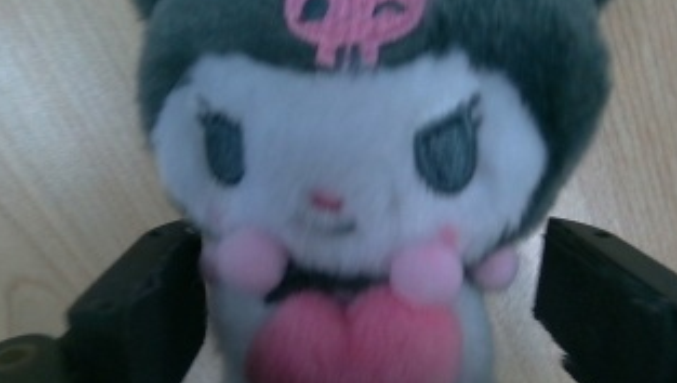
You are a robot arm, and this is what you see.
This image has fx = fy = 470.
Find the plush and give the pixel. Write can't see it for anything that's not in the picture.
(355,176)
